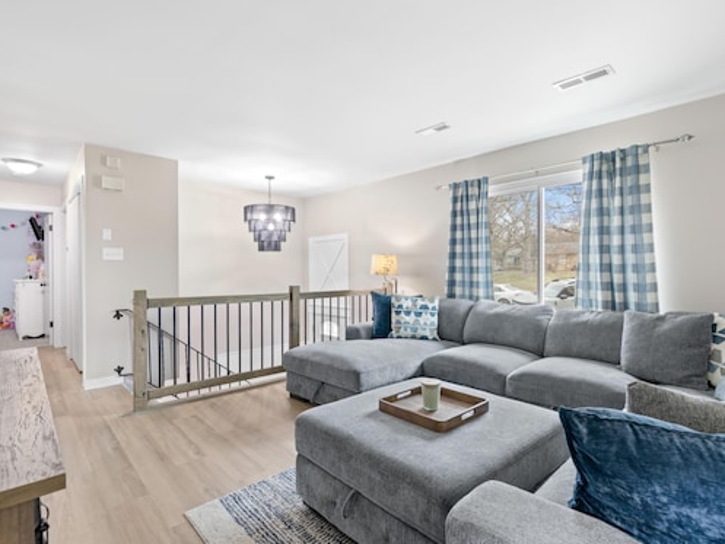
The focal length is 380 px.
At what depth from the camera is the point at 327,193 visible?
20.5 feet

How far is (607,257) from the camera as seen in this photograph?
3.07m

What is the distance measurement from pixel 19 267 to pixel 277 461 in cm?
806

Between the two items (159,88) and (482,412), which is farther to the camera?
(159,88)

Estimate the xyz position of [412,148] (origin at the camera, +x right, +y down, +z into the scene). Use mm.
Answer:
(534, -1298, 3944)

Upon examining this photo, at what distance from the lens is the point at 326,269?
6319 millimetres

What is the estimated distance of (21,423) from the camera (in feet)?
3.39

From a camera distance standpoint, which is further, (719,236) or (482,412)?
(719,236)

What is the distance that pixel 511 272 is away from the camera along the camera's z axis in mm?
3923

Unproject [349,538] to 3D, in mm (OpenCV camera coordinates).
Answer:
(-51, 1189, 1698)

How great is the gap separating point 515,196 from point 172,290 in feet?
12.9

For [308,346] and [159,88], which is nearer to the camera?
[159,88]

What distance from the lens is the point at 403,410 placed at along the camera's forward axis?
5.95ft

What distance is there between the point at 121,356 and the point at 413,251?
3.45 meters

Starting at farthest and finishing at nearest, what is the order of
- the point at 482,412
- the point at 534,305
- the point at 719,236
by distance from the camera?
the point at 534,305, the point at 719,236, the point at 482,412

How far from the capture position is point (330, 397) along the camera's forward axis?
3.12 m

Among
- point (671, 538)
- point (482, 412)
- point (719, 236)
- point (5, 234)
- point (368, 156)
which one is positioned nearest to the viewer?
point (671, 538)

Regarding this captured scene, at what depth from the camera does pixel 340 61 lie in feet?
7.61

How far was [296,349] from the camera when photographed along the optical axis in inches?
136

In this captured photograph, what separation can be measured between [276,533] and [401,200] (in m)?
4.03

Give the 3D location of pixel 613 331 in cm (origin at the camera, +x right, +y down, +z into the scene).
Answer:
(191, 45, 274)

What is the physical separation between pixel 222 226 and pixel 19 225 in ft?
15.1

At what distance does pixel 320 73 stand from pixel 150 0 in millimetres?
943
